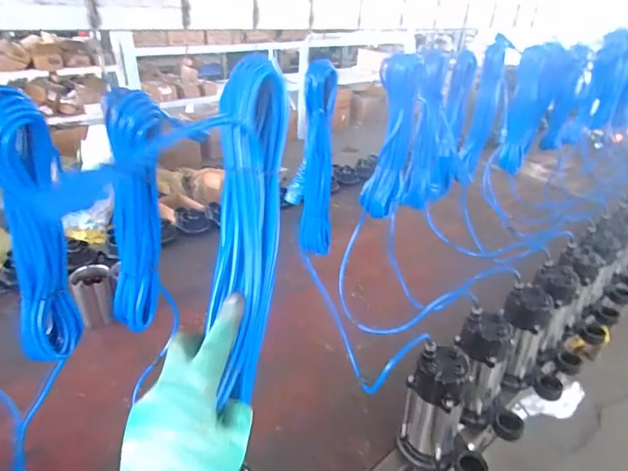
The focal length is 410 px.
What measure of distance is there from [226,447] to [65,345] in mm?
372

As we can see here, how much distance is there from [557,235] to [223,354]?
991 millimetres

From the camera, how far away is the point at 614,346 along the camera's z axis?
6.189 ft

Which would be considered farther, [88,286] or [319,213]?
[88,286]

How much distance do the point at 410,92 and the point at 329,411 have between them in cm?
67.5

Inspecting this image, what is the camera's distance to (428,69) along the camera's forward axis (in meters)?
0.854

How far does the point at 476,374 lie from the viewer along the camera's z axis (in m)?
0.826

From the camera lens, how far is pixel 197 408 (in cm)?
31.4

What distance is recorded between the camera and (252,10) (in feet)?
1.893

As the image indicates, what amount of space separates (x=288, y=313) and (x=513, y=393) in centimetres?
56.7

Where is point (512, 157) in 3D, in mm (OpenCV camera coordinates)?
(598, -235, 1234)

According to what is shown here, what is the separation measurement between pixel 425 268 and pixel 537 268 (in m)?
0.356

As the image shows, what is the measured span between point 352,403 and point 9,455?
64.0cm

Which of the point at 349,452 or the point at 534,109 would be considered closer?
the point at 349,452

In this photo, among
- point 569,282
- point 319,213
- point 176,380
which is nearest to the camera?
point 176,380

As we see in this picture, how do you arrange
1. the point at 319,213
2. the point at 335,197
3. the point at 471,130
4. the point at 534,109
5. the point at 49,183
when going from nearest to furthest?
1. the point at 49,183
2. the point at 319,213
3. the point at 471,130
4. the point at 534,109
5. the point at 335,197

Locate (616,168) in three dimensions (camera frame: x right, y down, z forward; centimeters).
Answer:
(131.2, -29.2, 177.7)

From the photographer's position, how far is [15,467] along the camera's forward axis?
0.708 m

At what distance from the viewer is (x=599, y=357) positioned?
1.899 m

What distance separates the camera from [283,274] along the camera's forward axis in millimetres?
1165

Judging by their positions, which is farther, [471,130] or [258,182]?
[471,130]

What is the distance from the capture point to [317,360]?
3.188ft

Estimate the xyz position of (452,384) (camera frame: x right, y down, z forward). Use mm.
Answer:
(228, 244, 673)
